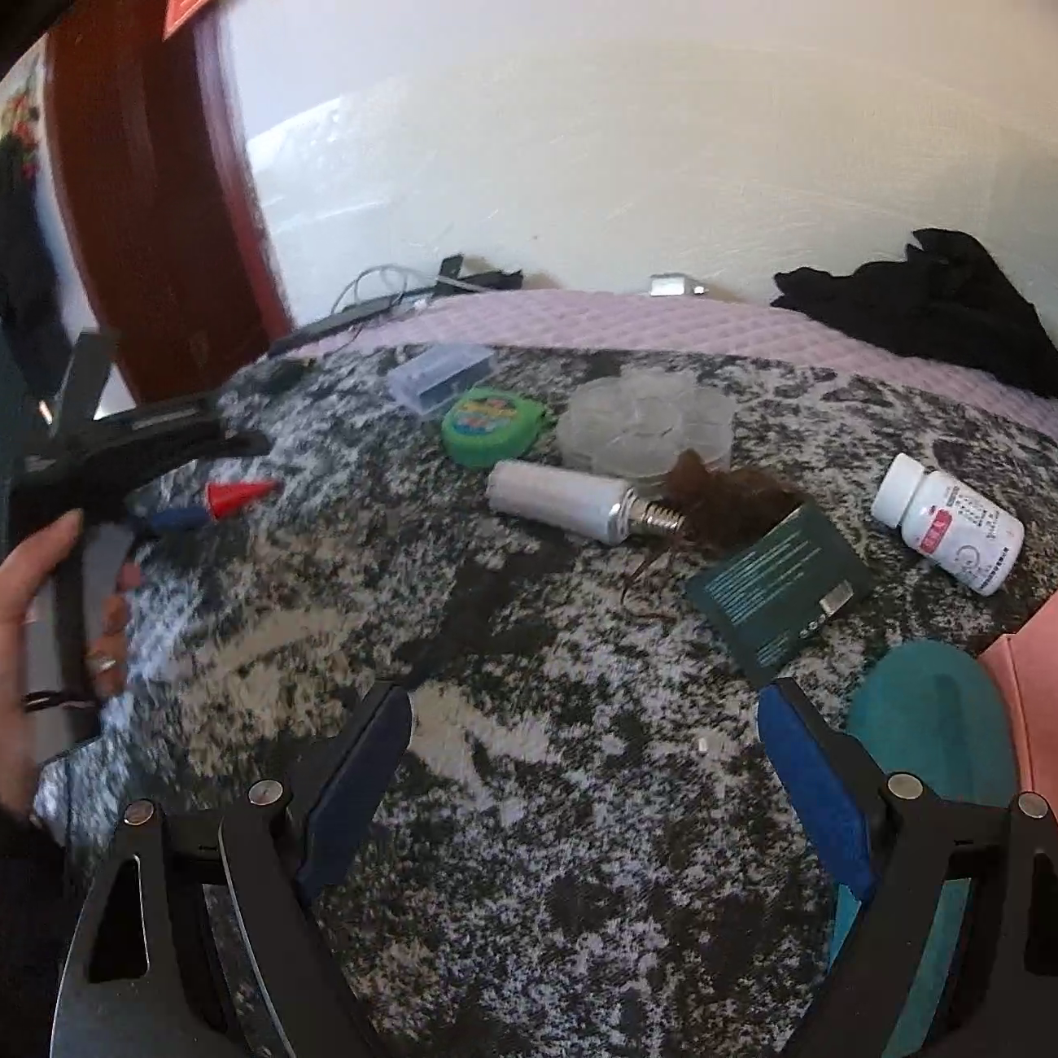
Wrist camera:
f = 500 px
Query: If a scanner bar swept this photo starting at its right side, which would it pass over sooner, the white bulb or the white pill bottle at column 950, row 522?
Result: the white pill bottle
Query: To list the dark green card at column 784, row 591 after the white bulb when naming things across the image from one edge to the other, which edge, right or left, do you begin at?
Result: left
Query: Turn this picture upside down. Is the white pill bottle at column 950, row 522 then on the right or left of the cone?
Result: left
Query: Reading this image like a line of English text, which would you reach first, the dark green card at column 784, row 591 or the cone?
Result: the cone
